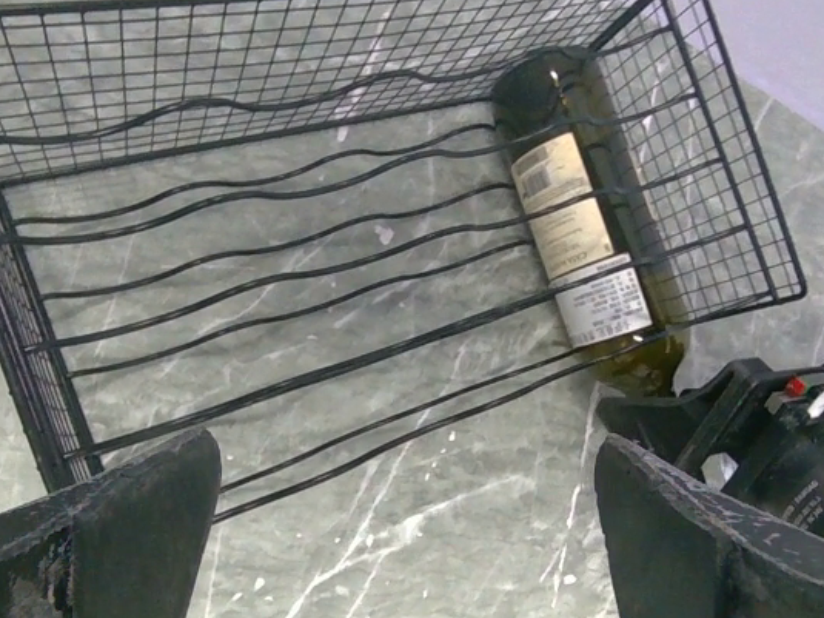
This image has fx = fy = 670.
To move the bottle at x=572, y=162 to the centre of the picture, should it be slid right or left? left
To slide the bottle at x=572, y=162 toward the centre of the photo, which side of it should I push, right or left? right
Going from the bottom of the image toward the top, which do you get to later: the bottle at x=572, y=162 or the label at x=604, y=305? the bottle
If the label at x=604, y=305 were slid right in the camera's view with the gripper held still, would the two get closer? no
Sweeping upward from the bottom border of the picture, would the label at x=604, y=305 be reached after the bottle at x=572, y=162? no
